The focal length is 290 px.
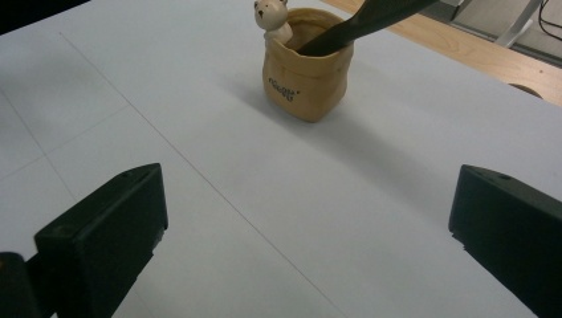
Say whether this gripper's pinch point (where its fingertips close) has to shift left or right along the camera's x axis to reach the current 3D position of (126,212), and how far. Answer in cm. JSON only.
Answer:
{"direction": "left", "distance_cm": 4.7}

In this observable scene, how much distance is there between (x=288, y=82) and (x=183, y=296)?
188 mm

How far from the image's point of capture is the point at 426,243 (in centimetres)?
21.8

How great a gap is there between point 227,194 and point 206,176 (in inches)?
1.07

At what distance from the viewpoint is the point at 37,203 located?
248mm

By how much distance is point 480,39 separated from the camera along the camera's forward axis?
39.1 cm

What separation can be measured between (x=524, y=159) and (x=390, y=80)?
5.71 inches

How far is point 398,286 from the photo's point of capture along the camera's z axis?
0.660 ft

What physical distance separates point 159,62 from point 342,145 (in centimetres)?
24.3

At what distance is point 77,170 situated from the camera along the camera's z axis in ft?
0.87

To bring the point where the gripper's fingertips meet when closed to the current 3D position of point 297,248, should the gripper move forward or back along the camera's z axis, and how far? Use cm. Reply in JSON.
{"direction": "forward", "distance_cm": 10.6}

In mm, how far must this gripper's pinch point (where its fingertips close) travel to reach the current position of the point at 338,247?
127

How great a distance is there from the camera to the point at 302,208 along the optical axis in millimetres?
237

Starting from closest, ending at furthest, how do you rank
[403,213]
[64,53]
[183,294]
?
[183,294], [403,213], [64,53]

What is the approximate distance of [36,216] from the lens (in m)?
0.24

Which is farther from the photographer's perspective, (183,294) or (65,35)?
(65,35)

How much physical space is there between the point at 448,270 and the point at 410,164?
91 millimetres

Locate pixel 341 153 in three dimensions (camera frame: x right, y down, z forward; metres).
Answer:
(0.056, -0.005, 0.267)

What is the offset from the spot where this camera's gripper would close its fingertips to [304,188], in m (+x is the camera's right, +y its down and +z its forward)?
(0.011, 0.019, 0.135)

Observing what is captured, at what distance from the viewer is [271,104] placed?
30.5 centimetres

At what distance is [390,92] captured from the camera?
1.014 feet

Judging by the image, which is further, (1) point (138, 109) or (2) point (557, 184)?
(1) point (138, 109)

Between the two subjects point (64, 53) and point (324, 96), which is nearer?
point (324, 96)

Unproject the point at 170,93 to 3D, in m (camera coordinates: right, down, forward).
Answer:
(-0.122, -0.072, 0.318)

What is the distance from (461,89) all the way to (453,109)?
0.03 meters

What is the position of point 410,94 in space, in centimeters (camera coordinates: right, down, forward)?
(13.8, -6.8, 30.6)

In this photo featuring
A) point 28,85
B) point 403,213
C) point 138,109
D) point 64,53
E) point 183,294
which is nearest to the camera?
point 183,294
